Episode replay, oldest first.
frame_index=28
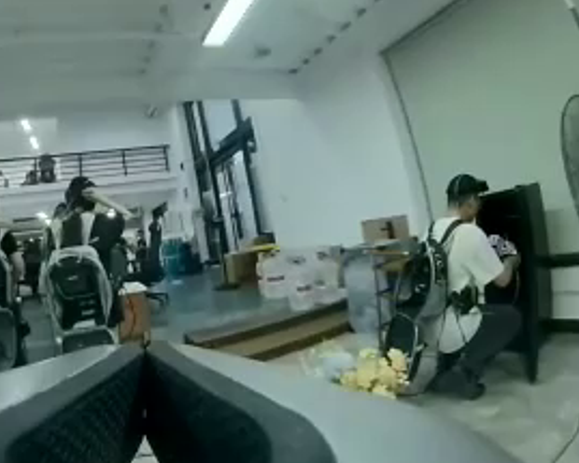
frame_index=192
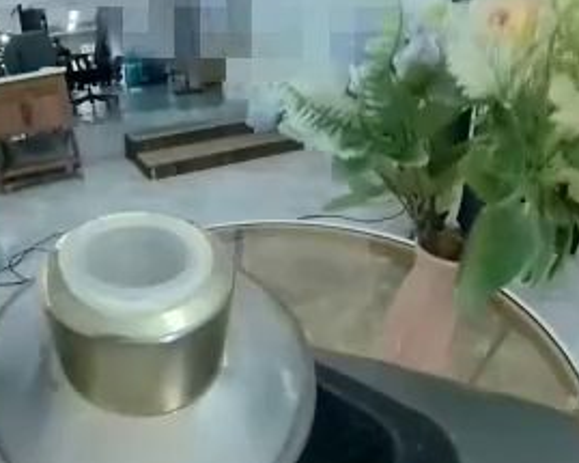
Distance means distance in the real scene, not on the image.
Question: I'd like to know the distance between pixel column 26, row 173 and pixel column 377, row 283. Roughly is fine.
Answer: It's about 2.2 meters.

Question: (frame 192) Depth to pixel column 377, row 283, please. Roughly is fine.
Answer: Looks like 0.5 meters.

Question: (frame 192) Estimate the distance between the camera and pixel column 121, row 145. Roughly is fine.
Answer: It's roughly 2.2 meters from the lens.

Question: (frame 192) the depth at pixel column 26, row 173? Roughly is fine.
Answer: Estimated at 1.6 meters.

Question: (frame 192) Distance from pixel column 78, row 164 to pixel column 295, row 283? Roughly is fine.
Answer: The distance is about 2.1 meters.

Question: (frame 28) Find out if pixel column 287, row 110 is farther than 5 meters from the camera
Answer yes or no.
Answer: no

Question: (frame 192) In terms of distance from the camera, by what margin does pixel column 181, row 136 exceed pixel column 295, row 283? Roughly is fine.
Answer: 1.6 meters, approximately.

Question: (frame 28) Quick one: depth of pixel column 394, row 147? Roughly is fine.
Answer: That's 3.2 meters.

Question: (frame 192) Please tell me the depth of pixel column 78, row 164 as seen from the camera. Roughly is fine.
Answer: Somewhere near 1.9 meters.

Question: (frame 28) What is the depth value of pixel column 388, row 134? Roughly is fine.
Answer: Roughly 3.2 meters from the viewpoint.

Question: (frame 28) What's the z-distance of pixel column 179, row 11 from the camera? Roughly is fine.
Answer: Somewhere near 2.0 meters.

